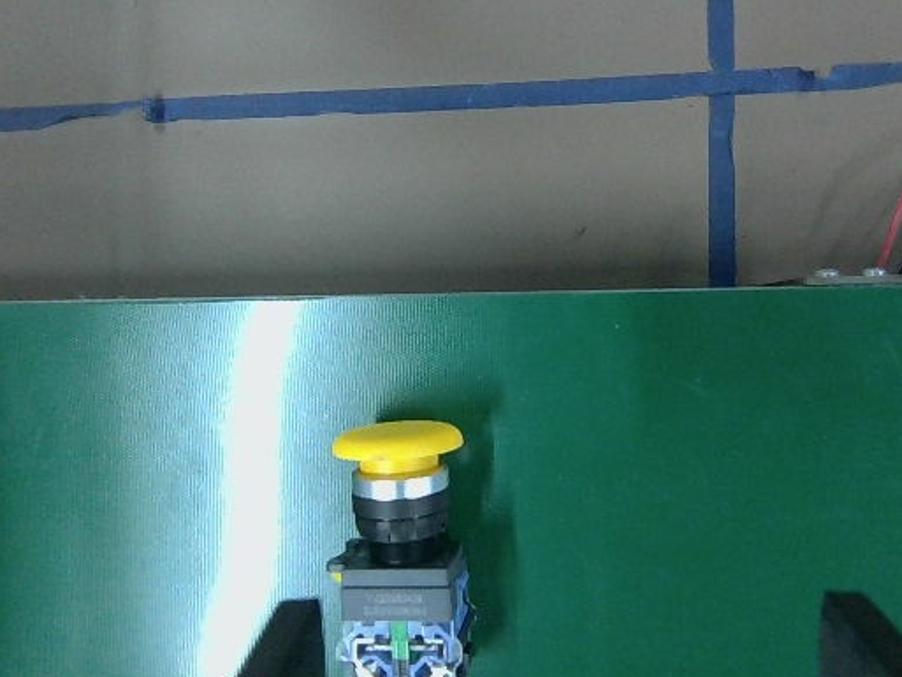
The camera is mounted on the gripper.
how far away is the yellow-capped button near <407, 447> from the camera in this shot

0.235 meters

